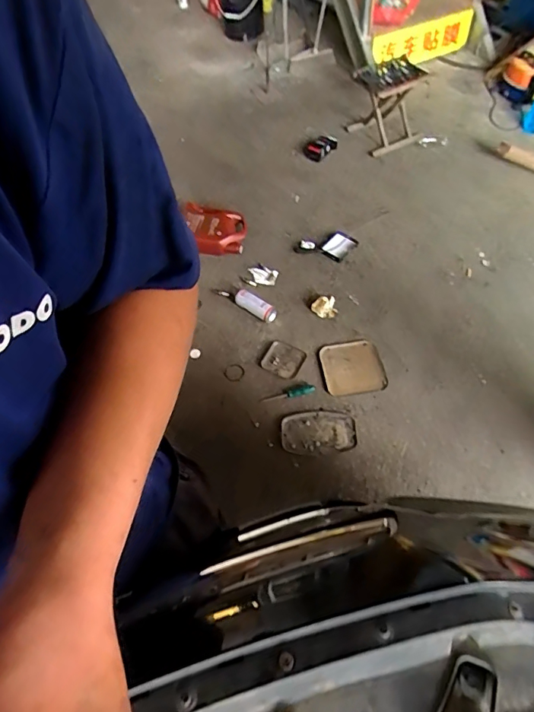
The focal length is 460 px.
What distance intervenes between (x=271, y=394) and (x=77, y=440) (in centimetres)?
134.4

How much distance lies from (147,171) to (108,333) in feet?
0.349

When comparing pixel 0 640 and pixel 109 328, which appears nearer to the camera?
pixel 0 640

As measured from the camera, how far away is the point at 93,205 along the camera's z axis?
0.784ft

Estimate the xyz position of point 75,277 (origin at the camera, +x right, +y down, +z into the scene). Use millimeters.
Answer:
(-111, -46, 268)

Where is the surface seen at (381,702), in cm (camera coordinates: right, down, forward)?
(10.6, 32.0, 42.8)

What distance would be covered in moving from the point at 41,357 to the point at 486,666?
47.5 cm

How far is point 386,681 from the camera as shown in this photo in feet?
1.427

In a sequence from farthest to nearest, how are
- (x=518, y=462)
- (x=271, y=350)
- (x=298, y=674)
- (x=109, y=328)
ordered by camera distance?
(x=271, y=350) > (x=518, y=462) > (x=298, y=674) > (x=109, y=328)

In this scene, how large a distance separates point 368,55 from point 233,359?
5.582ft

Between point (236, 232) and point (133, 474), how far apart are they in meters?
1.787

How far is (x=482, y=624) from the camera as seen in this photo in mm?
423

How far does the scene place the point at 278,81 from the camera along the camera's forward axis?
2501mm

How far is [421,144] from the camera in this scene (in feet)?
6.997

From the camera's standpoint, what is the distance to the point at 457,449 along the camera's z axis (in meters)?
1.463

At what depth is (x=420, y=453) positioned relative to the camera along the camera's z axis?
1.476m

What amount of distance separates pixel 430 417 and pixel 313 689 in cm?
120.8

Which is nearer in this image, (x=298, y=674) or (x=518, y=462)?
(x=298, y=674)

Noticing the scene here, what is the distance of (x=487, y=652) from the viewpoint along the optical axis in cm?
43.9

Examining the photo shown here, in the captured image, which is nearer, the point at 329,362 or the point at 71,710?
the point at 71,710

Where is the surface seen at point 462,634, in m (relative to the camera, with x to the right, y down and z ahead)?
(0.183, 0.260, 0.432)

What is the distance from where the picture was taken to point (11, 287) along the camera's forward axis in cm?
22.1

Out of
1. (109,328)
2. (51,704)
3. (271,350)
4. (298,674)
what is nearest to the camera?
(51,704)
